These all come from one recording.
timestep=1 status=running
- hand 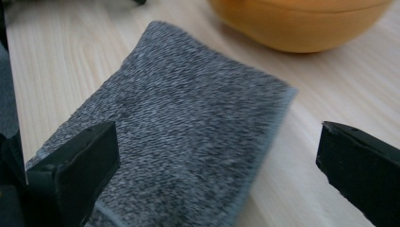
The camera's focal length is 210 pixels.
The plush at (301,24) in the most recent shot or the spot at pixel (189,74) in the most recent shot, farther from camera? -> The spot at pixel (189,74) in the most recent shot.
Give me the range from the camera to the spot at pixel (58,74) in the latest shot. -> 0.184 meters.
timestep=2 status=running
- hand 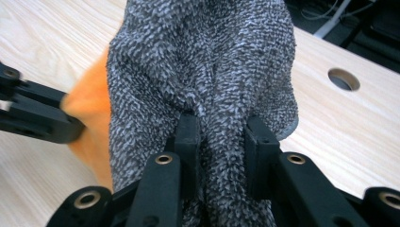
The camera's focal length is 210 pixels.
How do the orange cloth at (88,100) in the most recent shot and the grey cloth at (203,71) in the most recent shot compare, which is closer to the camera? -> The grey cloth.
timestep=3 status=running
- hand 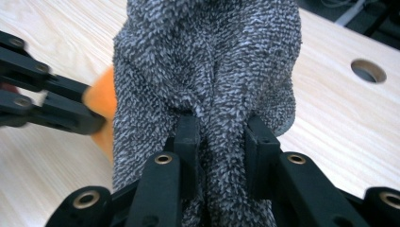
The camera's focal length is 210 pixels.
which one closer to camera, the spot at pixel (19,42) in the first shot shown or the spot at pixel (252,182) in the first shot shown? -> The spot at pixel (252,182) in the first shot shown.
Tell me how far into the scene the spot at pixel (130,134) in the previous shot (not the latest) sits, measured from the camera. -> 0.088 meters.
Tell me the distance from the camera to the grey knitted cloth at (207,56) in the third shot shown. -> 0.094 meters.
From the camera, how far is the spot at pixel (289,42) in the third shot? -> 0.090 meters.
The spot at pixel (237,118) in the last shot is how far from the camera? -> 0.084 meters.
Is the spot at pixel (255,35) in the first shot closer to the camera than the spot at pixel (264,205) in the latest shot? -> No.
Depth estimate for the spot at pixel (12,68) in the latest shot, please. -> 0.129 meters.
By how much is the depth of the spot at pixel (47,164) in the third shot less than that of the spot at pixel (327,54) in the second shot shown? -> 0.159 meters.
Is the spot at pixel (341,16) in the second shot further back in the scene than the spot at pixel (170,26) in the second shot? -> Yes.
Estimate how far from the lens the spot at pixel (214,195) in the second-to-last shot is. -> 0.080 meters.
